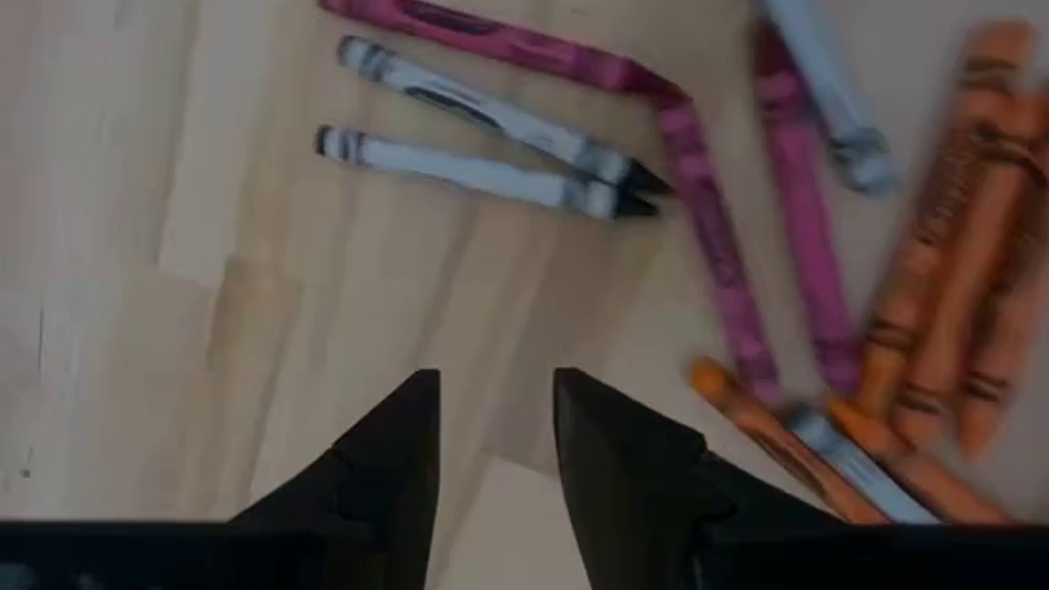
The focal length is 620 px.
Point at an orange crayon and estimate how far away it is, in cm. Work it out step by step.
Location: (996, 52)
Edges: (859, 405), (1011, 22)
Apparent size = √((1011 - 859)² + (405 - 22)²) = 412 px
True size ≈ 9.1 cm
Distance from the camera = focal length × true size / apparent size = 620 × 9.1 / 412 = 13.7 cm
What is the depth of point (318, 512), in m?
0.06
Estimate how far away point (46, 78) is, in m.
0.18
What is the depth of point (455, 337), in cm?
17.7
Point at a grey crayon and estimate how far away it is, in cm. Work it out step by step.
Location: (366, 58)
Edges: (339, 46), (671, 192)
Apparent size = √((671 - 339)² + (192 - 46)²) = 363 px
True size ≈ 9.4 cm
Distance from the camera = focal length × true size / apparent size = 620 × 9.4 / 363 = 16.1 cm
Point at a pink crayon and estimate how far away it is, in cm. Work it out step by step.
Location: (777, 84)
Edges: (767, 24), (847, 394)
Apparent size = √((847 - 767)² + (394 - 24)²) = 379 px
True size ≈ 9.3 cm
Distance from the camera = focal length × true size / apparent size = 620 × 9.3 / 379 = 15.2 cm
